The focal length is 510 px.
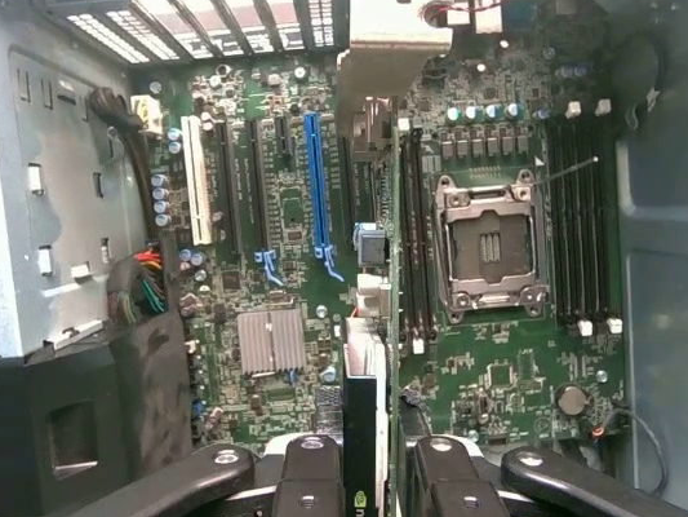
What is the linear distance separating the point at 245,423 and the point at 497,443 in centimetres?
18.1

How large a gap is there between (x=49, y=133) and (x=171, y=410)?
16.8 centimetres

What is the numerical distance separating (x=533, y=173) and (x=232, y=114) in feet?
0.694

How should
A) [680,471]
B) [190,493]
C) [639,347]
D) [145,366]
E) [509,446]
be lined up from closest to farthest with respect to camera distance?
[190,493] → [145,366] → [680,471] → [639,347] → [509,446]

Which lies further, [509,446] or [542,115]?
[509,446]

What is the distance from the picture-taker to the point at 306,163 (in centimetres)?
34.9

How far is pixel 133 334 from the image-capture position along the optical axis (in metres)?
0.267

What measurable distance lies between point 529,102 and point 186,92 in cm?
23.6

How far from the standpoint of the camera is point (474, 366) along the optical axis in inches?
14.26

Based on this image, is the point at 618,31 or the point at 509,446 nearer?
the point at 618,31

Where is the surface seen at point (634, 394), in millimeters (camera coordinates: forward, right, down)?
(355, 203, 95)

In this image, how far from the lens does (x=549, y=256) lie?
1.161 feet

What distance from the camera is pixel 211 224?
0.350m

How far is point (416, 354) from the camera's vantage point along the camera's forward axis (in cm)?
36.1

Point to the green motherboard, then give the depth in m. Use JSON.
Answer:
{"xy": [498, 370], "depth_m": 0.362}

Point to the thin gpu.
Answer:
(367, 384)

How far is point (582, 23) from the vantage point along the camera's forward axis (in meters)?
0.338

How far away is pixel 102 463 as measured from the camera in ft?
0.784

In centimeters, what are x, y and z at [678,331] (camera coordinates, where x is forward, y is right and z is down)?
(30.1, 19.9, 4.3)
